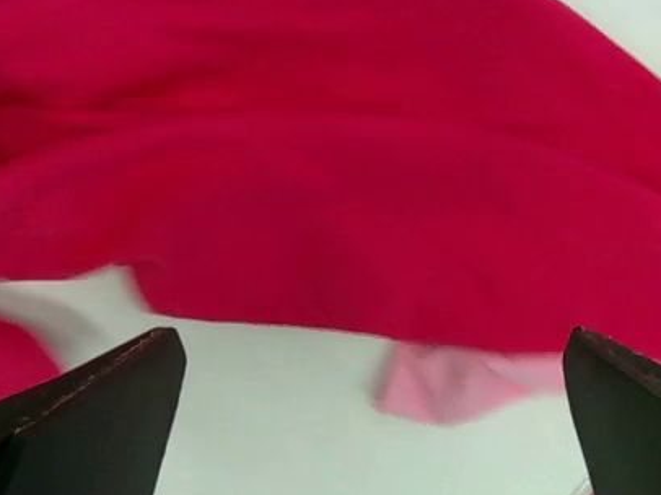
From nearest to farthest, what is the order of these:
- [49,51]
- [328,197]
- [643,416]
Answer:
[643,416] < [49,51] < [328,197]

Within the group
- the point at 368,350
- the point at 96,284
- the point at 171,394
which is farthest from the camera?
the point at 368,350

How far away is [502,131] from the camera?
34.9 cm

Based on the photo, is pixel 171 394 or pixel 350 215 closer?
pixel 171 394

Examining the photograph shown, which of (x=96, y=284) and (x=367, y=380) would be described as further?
(x=367, y=380)

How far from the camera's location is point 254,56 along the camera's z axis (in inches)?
11.63

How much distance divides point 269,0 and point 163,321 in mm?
158

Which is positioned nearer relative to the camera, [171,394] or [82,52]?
[171,394]

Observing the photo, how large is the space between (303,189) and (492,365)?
142mm

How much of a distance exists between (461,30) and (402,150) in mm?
68

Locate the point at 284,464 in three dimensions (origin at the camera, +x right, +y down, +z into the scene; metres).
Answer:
(-0.026, 0.123, 0.365)

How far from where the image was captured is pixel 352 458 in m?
0.380

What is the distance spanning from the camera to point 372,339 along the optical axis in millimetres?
361

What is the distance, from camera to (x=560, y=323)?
0.366 meters

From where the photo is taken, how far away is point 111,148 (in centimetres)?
28.6

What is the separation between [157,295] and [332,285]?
0.294 feet

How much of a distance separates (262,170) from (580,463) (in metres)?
0.317

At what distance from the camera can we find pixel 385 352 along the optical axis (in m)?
0.366

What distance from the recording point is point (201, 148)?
299mm

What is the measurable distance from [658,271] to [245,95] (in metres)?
0.257

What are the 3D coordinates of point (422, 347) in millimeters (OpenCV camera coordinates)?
(53, 57, 367)

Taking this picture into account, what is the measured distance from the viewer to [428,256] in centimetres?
35.2

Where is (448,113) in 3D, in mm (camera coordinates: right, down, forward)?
(63, -71, 337)
